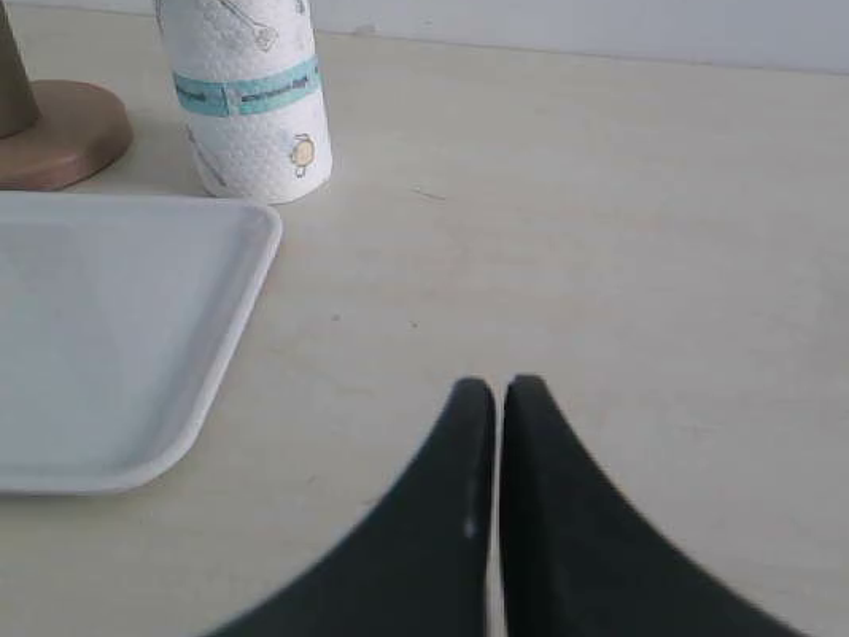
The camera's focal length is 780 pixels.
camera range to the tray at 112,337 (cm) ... 37.3
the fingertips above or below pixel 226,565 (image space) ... above
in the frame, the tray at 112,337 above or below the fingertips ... above
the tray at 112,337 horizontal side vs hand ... left
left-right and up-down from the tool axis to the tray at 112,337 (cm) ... left 18.3, down 10.8
